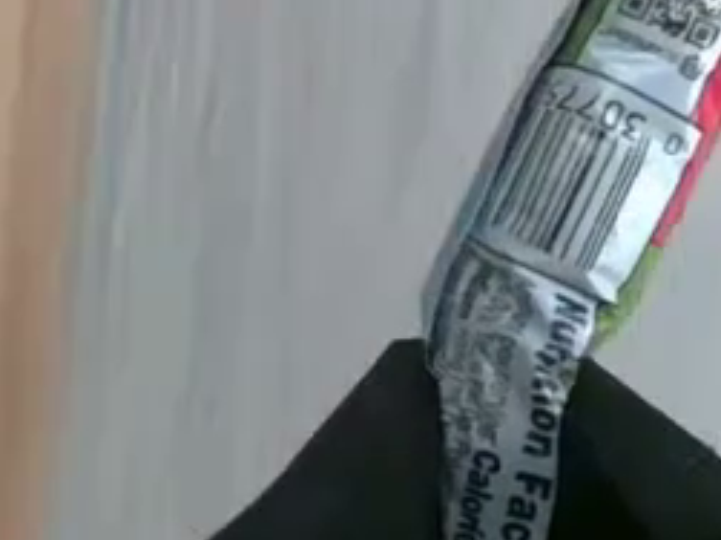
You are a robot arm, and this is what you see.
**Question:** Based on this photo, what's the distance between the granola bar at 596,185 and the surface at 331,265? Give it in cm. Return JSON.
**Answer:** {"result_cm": 9.0}

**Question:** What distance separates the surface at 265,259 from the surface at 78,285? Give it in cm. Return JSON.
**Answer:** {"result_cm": 3.4}

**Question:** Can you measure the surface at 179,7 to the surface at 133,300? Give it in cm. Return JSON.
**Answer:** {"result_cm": 5.5}

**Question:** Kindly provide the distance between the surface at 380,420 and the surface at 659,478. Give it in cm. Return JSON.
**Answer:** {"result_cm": 2.4}

